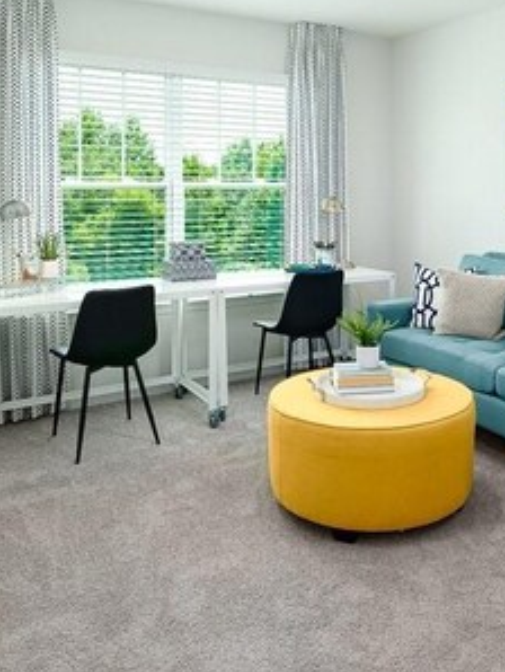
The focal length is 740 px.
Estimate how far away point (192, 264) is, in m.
4.336
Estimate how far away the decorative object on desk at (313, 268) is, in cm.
450.4
